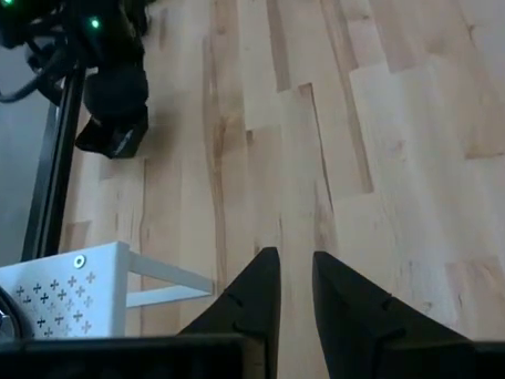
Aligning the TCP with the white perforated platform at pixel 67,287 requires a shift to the left.
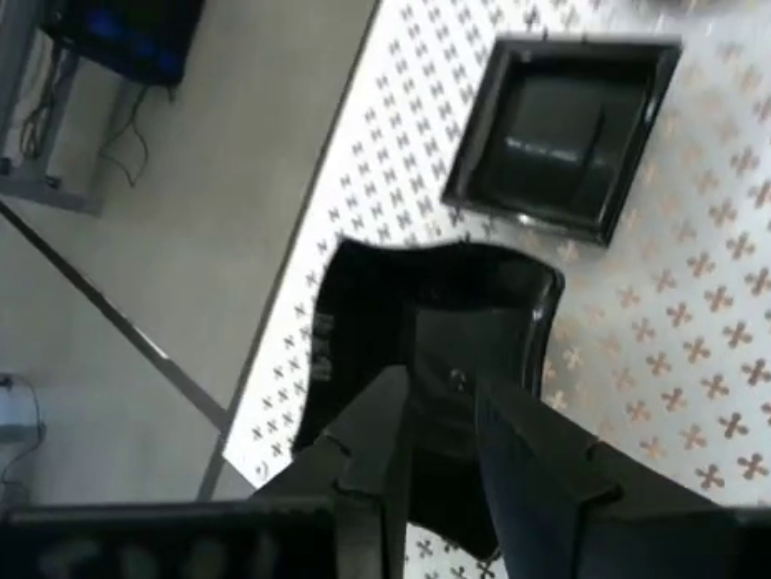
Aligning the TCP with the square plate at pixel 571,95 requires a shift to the right.
